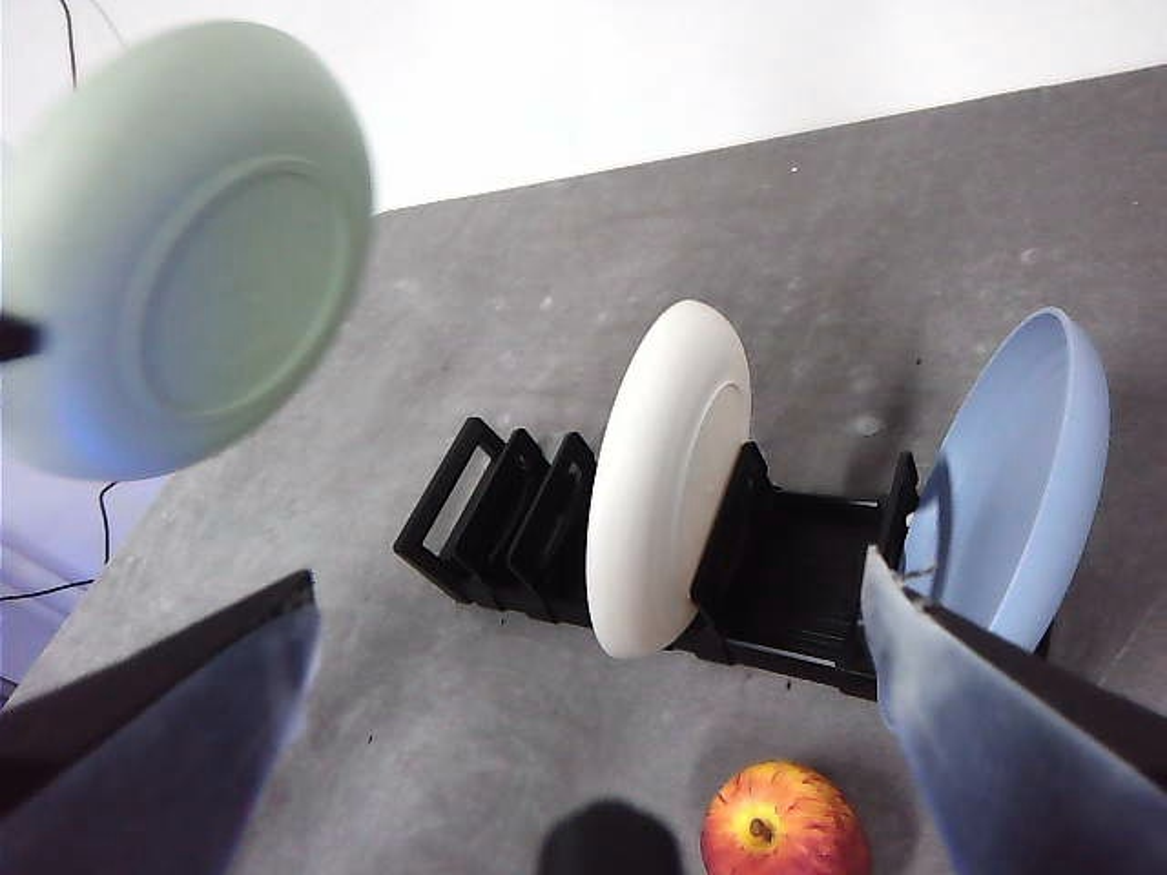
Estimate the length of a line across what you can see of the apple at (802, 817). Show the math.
Real span ≈ 6.7 cm
Opposite edges: (706, 817), (856, 817)
Span in the image = 856 - 706 = 150 px
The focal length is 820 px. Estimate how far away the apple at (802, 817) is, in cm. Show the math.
Distance = focal length · real span / span in the image = 820 · 6.7 / 150 = 36.6 cm
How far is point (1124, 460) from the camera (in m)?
0.457
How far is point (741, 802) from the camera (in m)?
0.381
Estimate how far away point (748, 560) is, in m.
0.508
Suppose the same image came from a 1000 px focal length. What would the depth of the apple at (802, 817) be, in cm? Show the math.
Distance = focal length · real span / span in the image = 1000 · 6.7 / 150 = 44.7 cm
